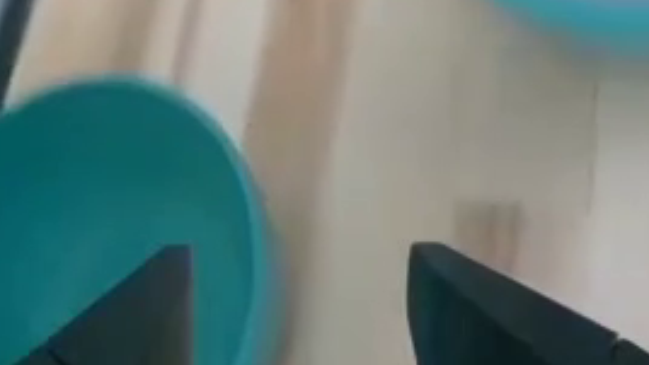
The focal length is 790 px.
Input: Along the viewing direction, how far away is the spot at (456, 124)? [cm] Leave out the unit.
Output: 29.7
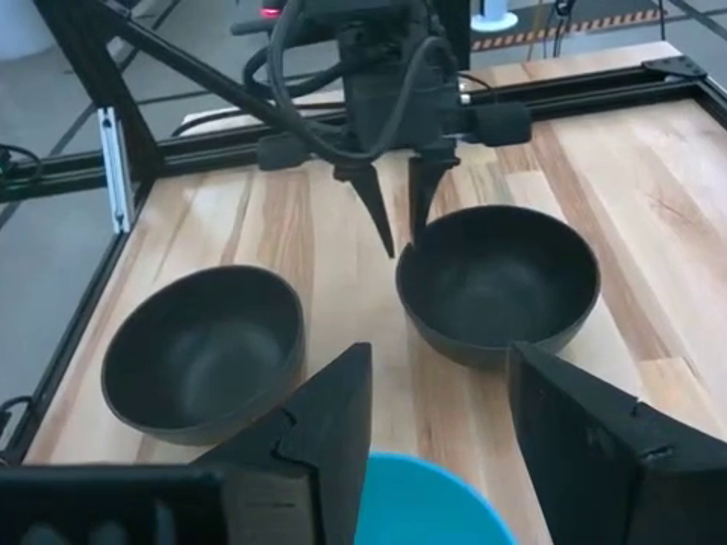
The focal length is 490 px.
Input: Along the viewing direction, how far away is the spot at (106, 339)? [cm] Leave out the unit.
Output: 48.8
